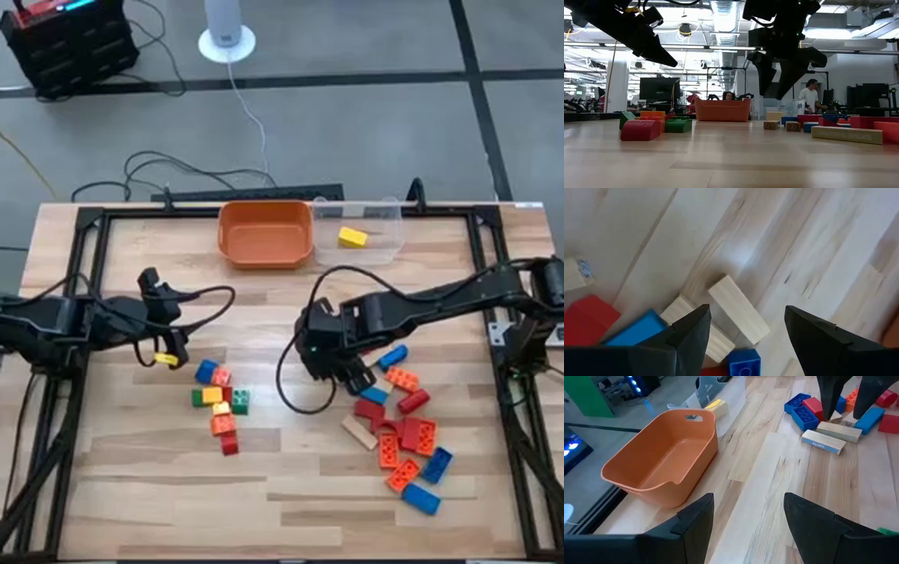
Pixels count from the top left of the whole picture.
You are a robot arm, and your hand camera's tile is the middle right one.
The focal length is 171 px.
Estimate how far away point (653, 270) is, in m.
0.153
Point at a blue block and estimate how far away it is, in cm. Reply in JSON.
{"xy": [640, 330], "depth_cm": 14.5}
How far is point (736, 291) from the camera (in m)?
0.174
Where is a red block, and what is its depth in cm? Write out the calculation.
Location: (587, 316)
Opposite edges: (568, 308), (601, 337)
Apparent span = √((601 − 568)² + (337 − 308)²) = 44 px
Actual span ≈ 3.1 cm
Depth = focal length × actual span / apparent span = 171 × 3.1 / 44 = 12.0 cm
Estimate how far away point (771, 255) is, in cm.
17.8
